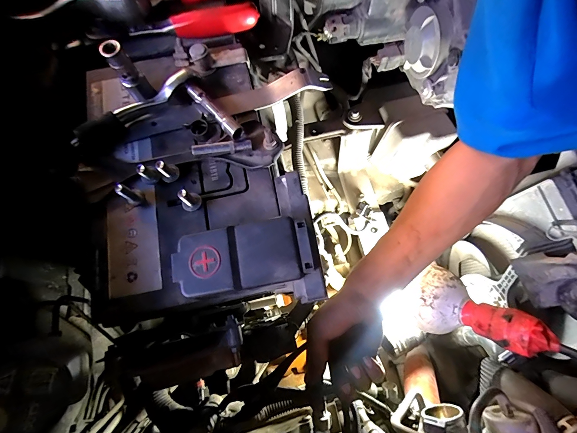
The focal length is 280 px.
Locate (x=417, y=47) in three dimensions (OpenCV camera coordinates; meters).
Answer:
(0.162, -0.212, 0.357)

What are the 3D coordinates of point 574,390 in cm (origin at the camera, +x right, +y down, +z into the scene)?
(31.8, 19.3, 31.5)

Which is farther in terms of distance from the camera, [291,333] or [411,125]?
[411,125]

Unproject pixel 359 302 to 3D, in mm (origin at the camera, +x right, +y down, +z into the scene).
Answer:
(82, 99, 326)

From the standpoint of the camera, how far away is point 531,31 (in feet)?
0.66

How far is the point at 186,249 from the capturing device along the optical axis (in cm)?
19.7

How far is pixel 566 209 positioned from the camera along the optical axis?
0.36 meters

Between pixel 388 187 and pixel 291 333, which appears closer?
pixel 291 333

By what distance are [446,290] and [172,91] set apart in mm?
394

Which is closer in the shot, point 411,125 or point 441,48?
point 441,48

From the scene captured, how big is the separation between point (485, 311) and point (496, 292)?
0.13m

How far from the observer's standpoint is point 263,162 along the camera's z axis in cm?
25.6

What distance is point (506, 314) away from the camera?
0.33 meters

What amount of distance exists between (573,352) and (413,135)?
1.087 ft

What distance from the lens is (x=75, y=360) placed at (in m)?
0.25

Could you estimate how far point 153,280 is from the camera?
23.0 cm

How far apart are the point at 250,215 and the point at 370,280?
17.1cm

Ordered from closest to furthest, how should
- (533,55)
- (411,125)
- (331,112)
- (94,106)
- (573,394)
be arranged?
(533,55) → (94,106) → (573,394) → (411,125) → (331,112)

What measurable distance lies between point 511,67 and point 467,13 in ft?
0.47

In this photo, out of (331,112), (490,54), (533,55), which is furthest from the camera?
(331,112)

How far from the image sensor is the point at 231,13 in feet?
0.95

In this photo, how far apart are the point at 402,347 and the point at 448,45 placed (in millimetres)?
423

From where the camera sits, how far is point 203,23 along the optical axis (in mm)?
288
